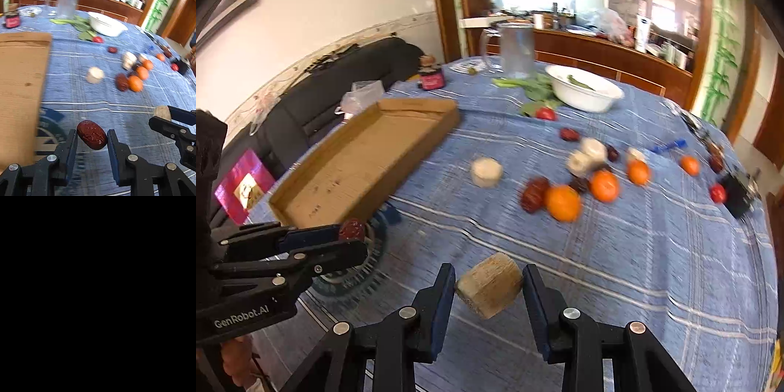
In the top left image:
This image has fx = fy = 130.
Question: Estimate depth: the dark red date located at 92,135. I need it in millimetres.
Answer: 113 mm

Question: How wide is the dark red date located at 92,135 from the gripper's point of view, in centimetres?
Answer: 2 cm

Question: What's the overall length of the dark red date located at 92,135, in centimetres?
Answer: 3 cm

